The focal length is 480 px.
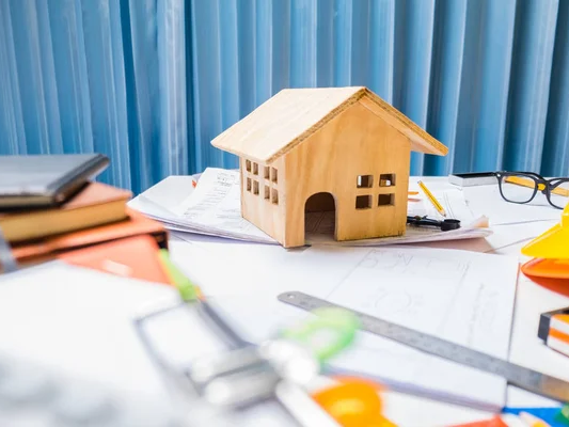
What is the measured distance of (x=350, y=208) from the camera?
65cm

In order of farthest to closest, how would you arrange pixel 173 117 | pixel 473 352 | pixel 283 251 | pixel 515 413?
pixel 173 117 > pixel 283 251 > pixel 473 352 > pixel 515 413

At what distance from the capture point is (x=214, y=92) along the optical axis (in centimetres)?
139

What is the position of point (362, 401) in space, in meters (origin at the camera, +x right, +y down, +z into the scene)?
(0.05, 0.12, 0.31)

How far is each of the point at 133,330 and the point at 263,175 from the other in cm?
43

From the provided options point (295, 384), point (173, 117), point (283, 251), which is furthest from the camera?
point (173, 117)

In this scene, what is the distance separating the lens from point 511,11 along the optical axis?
138 cm

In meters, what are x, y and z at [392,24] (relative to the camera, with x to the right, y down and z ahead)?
(0.31, -0.54, 1.37)

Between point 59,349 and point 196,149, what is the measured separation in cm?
120

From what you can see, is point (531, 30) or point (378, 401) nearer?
point (378, 401)

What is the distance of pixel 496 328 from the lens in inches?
16.4

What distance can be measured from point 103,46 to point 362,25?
73 cm

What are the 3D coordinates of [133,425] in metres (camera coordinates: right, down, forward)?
(-0.06, 0.09, 0.21)

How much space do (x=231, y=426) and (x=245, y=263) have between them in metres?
0.37

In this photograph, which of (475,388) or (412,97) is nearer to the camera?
(475,388)

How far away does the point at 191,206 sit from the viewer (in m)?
0.81

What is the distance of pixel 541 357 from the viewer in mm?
373

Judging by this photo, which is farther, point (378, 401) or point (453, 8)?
point (453, 8)

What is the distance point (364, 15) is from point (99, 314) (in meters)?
1.32

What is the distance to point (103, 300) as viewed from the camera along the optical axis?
0.30m

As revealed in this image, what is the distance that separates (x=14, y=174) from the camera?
0.39 m

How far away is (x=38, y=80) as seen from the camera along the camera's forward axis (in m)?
1.31

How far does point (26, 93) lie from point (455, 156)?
1.27 meters
